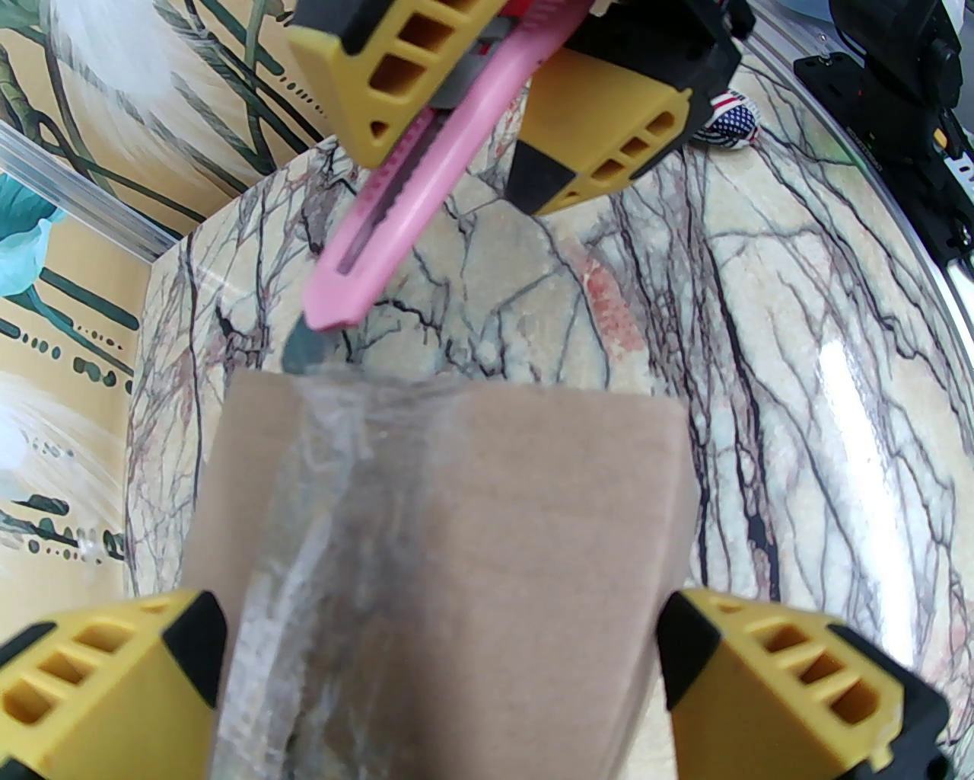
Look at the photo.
1. What move in the gripper's own frame would carry the fingertips to the pink utility knife, in cm? Digits only. Count right and up and forward as positive.
-0.2, +6.7, +6.1
